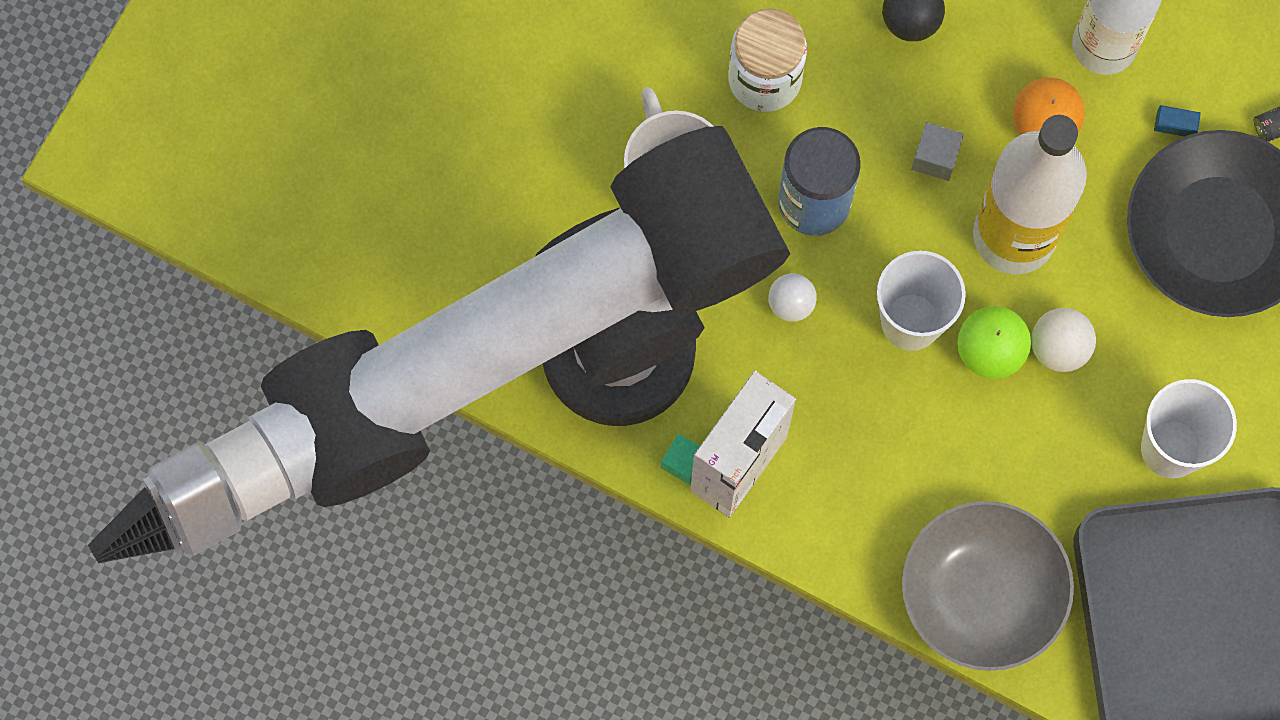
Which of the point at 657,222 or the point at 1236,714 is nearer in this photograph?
the point at 657,222

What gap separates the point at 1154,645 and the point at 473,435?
117.7 centimetres

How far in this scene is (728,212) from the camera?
2499 millimetres

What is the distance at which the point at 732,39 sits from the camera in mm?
2827

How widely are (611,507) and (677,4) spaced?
0.956 m

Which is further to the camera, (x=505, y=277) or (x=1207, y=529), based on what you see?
(x=1207, y=529)

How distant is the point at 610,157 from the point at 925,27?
0.307m

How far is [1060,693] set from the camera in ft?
9.108

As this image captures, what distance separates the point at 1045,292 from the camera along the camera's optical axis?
2.860m

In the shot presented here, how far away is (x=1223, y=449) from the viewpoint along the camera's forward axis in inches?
107.34

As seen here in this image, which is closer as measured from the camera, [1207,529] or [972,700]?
[1207,529]

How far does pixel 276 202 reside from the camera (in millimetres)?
2876

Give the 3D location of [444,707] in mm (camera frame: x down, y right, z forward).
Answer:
(400, -225, 3680)

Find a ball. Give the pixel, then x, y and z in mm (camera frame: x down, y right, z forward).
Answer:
[792,297], at (-55, 134, 2814)

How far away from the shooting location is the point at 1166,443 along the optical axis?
2824 millimetres

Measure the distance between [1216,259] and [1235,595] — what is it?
30.4 cm

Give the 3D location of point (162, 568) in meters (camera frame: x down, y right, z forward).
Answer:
(0.243, -0.556, 3.716)

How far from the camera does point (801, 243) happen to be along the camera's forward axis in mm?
2870
